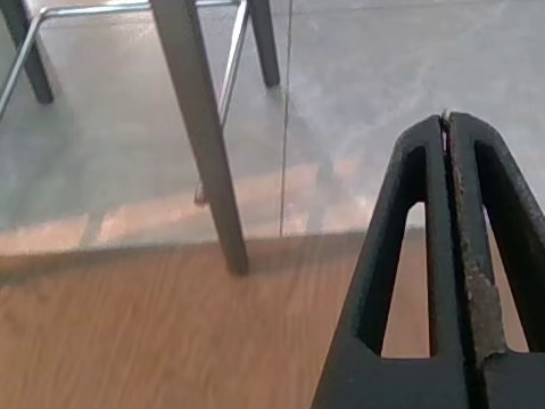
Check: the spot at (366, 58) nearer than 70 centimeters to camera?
No

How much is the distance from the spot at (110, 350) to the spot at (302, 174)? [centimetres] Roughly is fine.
37

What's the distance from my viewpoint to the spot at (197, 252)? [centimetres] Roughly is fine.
103

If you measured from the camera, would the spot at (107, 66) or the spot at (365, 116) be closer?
spot at (365, 116)

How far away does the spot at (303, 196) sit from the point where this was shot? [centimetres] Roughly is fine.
108

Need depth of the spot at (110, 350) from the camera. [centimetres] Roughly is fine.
93

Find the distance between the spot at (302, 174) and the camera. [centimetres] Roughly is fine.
111

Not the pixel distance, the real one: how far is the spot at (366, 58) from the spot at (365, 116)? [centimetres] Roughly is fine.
17

